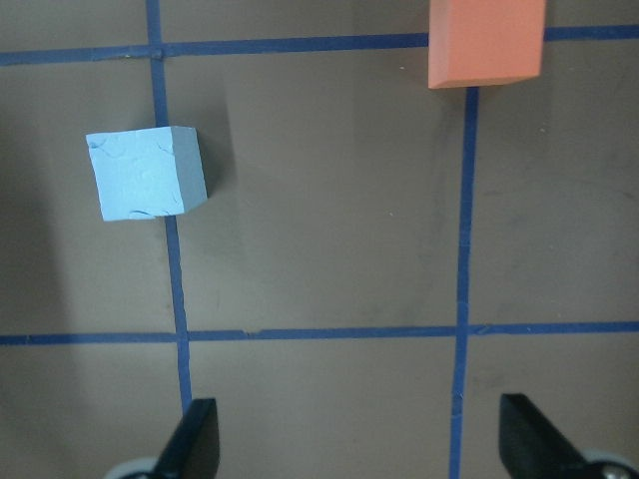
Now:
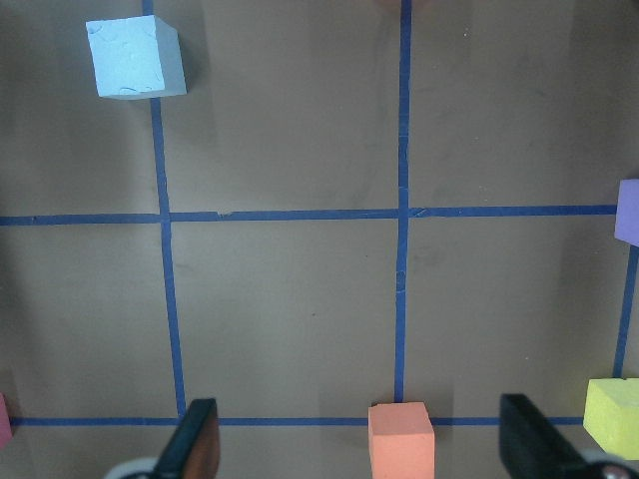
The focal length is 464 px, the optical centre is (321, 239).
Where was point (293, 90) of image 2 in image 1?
[333, 194]
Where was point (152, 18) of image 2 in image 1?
[168, 130]
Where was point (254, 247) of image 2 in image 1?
[286, 369]
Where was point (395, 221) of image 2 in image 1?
[453, 339]
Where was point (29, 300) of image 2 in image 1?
[26, 426]
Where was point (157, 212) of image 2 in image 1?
[172, 331]
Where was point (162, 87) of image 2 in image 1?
[181, 210]
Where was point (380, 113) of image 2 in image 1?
[438, 220]
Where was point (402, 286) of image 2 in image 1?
[459, 411]
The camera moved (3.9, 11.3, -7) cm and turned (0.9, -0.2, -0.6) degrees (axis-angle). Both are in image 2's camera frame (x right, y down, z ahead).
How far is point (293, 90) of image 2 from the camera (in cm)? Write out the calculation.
In image 1: (333, 194)
Lens distortion: small
With the camera's turn undone = (333, 194) rotated by (-0.9, 0.2, 0.6) degrees = (335, 201)
Disparity in y = 201 - 90 = 111 px
Pixels from centre = 201 - 239 = -38 px
Depth = (focal length * move down - pixels from centre * move ahead) / disparity = (464 * 11.3 - (-38) * (-7)) / 111 = (5243.2 - 266) / 111 = 4977.2 / 111 = 44.8 cm
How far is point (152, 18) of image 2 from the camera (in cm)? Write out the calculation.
In image 1: (168, 130)
Lens distortion: small
With the camera's turn undone = (168, 130) rotated by (-0.9, 0.2, 0.6) degrees = (171, 136)
Disparity in y = 136 - 18 = 118 px
Pixels from centre = 136 - 239 = -103 px
Depth = (focal length * move down - pixels from centre * move ahead) / disparity = (464 * 11.3 - (-103) * (-7)) / 118 = (5243.2 - 721) / 118 = 4522.2 / 118 = 38.3 cm
